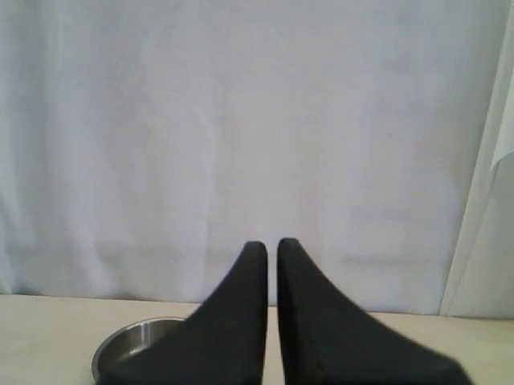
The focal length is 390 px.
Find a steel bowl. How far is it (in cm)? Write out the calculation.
Location: (132, 338)
Edge pixels: (91, 366), (166, 316)
Apparent span = √((166 − 91)² + (366 − 316)²) = 90 px
Real span ≈ 14.1 cm
Depth = focal length × real span ÷ apparent span = 390 × 14.1 ÷ 90 = 61.1 cm
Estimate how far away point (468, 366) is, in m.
0.642
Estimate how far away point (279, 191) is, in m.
0.739
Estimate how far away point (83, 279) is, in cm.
82.1
